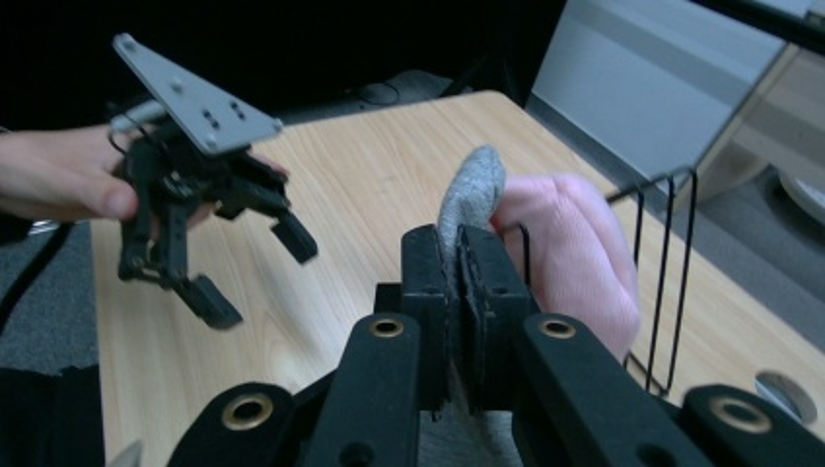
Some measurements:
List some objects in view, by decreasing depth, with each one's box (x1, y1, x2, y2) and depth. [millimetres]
1. black wire basket: [605, 167, 699, 397], 1452 mm
2. pink sock: [490, 173, 640, 360], 224 mm

